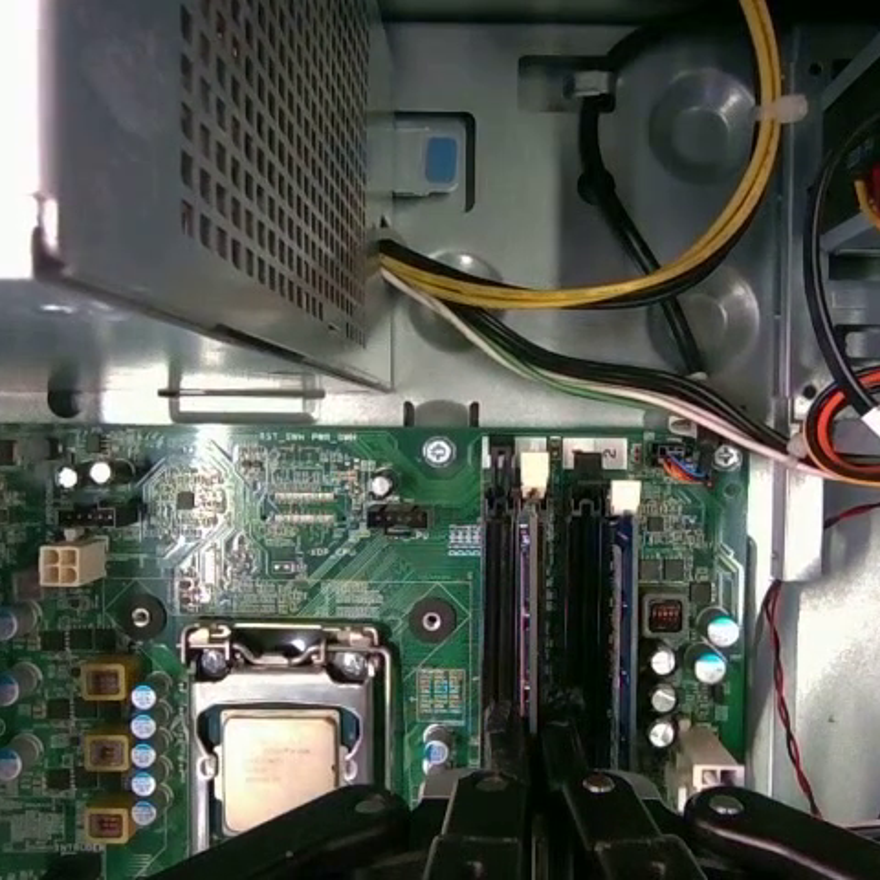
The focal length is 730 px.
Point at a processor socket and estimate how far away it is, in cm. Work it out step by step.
Location: (281, 756)
Endpoints: (220, 771), (340, 771)
Size in the image = 340 - 220 = 120 px
Physical size ≈ 3.0 cm
Depth = focal length · physical size / size in the image = 730 · 3.0 / 120 = 18.2 cm
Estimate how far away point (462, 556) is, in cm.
18.5
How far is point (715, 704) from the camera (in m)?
0.180
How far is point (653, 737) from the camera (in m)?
0.174
